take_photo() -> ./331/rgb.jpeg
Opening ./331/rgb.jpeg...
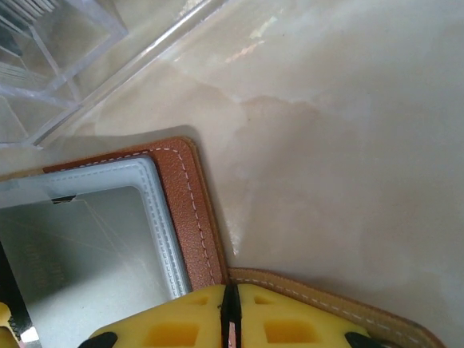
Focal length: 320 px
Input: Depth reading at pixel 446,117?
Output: 0.062 meters.
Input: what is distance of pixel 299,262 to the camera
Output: 0.083 meters.
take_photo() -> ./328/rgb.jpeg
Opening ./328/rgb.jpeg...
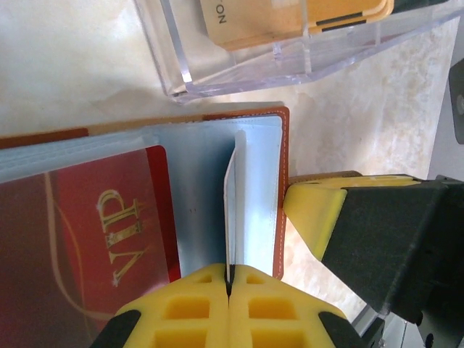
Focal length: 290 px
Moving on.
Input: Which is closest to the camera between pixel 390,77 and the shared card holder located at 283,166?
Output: The shared card holder located at 283,166.
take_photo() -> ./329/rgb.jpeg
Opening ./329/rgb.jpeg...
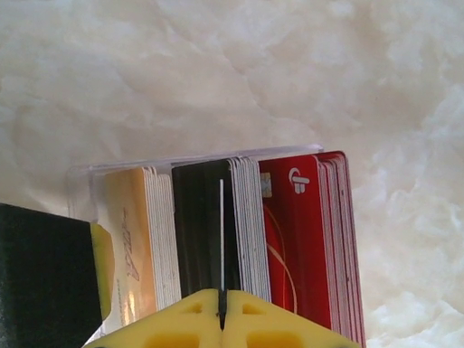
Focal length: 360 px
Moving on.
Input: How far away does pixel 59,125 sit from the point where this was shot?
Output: 0.189 meters.
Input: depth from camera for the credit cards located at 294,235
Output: 0.150 meters.
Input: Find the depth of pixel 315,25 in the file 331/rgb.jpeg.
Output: 0.067 meters.
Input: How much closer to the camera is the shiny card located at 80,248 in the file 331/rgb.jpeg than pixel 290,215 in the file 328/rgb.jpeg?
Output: 0.049 meters.
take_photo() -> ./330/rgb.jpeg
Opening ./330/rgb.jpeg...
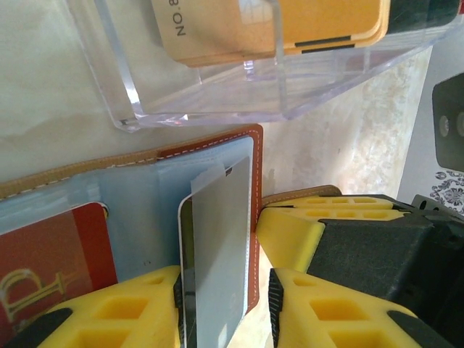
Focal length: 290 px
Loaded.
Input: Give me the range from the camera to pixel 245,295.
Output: 0.149 meters.
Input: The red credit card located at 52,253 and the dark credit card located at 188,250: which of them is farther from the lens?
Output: The dark credit card.
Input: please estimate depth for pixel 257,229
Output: 0.147 meters.
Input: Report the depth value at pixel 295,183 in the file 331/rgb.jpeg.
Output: 0.078 meters.
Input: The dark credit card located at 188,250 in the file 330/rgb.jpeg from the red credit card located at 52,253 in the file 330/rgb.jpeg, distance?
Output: 0.039 meters.
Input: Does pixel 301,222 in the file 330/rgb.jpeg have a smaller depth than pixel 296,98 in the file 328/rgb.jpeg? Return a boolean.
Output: True
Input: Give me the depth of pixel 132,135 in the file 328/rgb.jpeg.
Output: 0.091 meters.
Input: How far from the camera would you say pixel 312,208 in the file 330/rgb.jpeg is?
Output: 0.136 meters.
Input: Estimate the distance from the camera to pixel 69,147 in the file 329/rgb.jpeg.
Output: 0.190 meters.
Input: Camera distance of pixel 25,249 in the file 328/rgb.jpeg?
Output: 0.071 meters.
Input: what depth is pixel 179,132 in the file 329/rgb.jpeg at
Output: 0.205 meters.
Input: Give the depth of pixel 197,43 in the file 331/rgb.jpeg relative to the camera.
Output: 0.079 meters.
